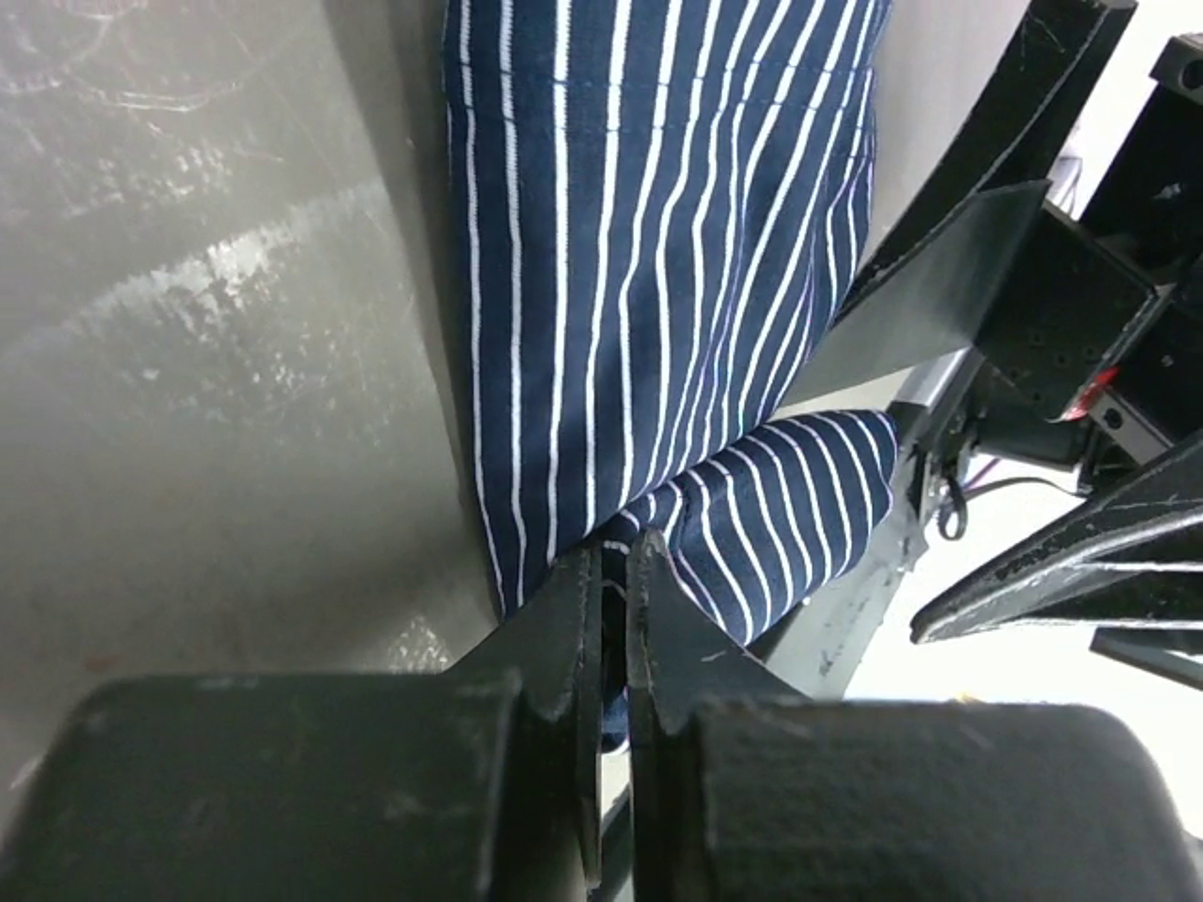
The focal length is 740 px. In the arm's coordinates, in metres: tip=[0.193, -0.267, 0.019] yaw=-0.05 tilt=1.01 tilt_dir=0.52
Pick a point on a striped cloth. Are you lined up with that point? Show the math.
Striped cloth: at (662, 160)
Spot straight below the gripper: (568, 528)
Offset right in the image ~ -0.004 m
Offset up in the image ~ 0.073 m
Image right, in the arm's axes = (cos(yaw), sin(yaw)) = (cos(-0.05), sin(-0.05)) = (0.999, -0.050)
Image up, in the arm's axes = (-sin(yaw), cos(yaw)) = (0.050, 0.999)
Move = offset right * image right + offset up * image up = -0.004 * (0.999, -0.050) + 0.073 * (0.050, 0.999) = (0.000, 0.073) m
New position = tip + move = (0.193, -0.267) + (0.000, 0.073) = (0.193, -0.194) m
Distance to move = sqrt(0.000**2 + 0.073**2) = 0.073 m
Lined up (within 0.02 m)? 0.073 >= 0.02, so no
